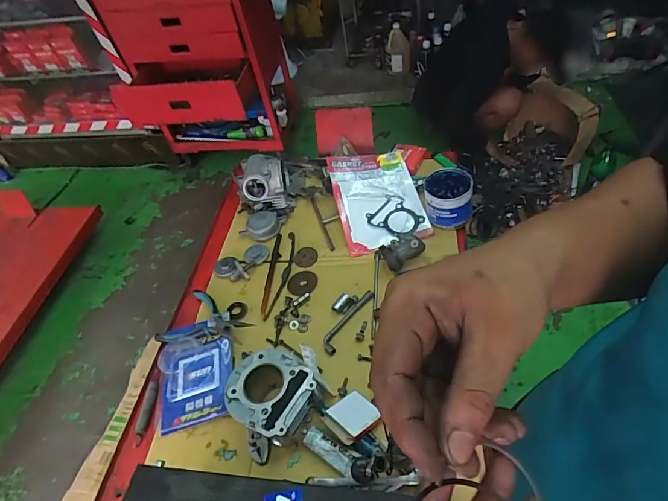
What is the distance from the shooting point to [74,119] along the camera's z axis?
2.373 m

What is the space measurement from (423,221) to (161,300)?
52.66 inches

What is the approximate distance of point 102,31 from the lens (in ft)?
6.394

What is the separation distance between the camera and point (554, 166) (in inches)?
77.85

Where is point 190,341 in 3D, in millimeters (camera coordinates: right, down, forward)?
(-262, 169, 814)

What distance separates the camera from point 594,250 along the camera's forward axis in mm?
262

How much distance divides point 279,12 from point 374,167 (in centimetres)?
187.1

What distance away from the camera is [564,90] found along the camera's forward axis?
1824 mm

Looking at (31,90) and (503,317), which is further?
(31,90)

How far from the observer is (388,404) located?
185 mm

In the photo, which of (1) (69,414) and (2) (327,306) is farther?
(1) (69,414)

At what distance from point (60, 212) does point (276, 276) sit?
1627 millimetres

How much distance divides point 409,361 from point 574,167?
2169 mm

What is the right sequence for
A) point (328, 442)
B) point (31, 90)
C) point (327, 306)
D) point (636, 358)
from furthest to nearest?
point (31, 90), point (327, 306), point (328, 442), point (636, 358)

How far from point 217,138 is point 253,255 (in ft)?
5.044

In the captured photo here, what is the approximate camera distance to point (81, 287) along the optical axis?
1.954m

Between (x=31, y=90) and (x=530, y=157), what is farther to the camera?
(x=31, y=90)

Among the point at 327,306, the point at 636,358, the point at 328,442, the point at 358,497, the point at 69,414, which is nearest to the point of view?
the point at 636,358

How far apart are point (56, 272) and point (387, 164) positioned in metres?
1.632

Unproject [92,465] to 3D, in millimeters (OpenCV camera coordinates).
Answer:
(-764, 686, 1429)

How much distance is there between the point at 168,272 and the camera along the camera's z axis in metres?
1.924

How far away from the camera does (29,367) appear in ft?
5.632

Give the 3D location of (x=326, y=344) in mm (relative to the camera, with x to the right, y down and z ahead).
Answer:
(-11, 171, 773)
